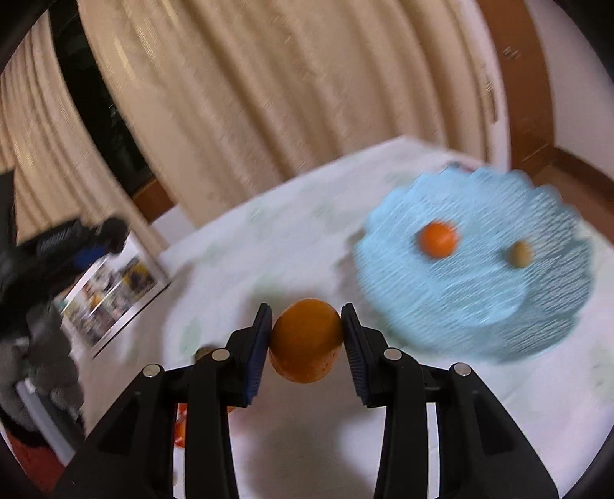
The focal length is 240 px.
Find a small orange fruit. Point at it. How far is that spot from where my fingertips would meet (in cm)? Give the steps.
Where the fingertips would meet: at (306, 316), depth ≈ 12.9 cm
Small orange fruit: at (307, 333), depth ≈ 10.2 cm
Forward = object depth - fingertip depth = 10.2 - 12.9 = -2.7 cm
Right of the fingertips ≈ 0.0 cm
Down from the fingertips ≈ 0.0 cm
Total distance = sqrt(forward^2 + right^2 + down^2) = sqrt((-2.7)^2 + 0.0^2 + 0.0^2) = 2.7 cm
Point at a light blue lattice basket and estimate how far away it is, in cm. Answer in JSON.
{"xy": [467, 302], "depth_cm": 16.0}
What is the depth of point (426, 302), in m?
0.175
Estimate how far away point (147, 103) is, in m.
0.440
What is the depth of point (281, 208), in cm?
42.6
